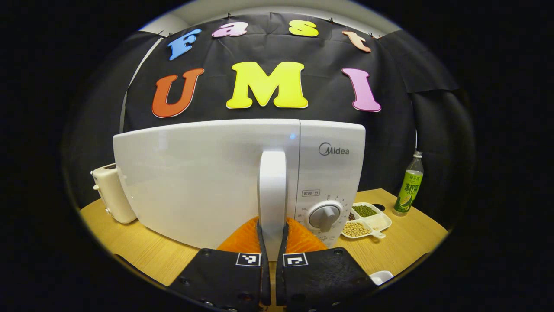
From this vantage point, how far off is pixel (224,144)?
4.6 inches
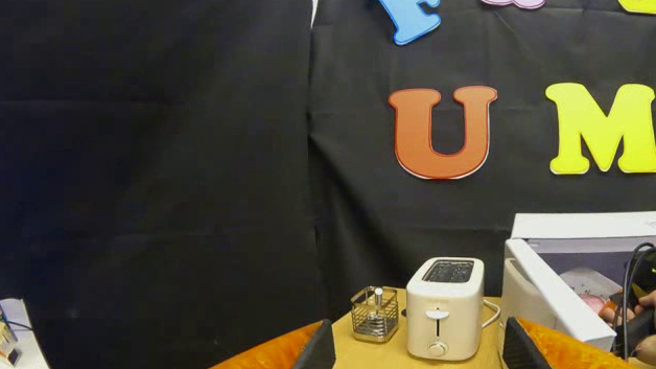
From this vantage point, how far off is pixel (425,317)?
18.3 inches
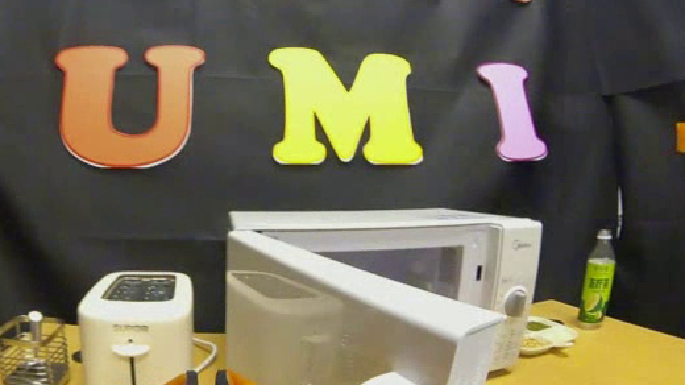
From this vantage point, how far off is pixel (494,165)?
38.8 inches
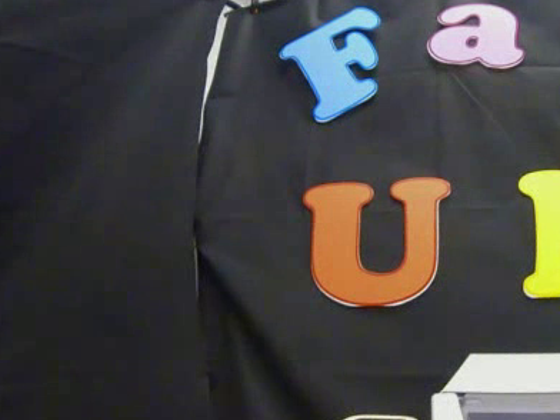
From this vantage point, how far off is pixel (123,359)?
32.9 inches
